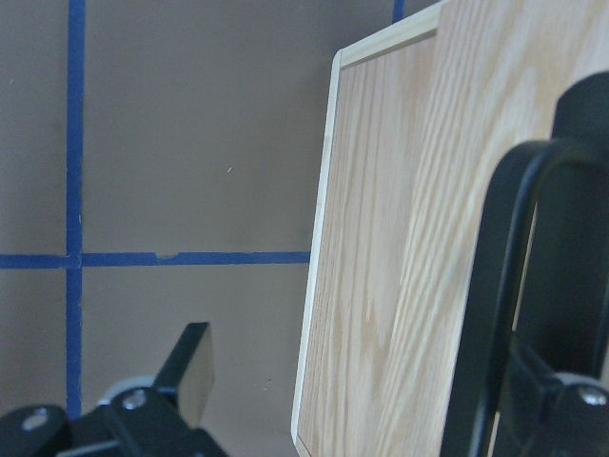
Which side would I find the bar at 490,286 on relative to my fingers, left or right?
It's right for the bar at 490,286.
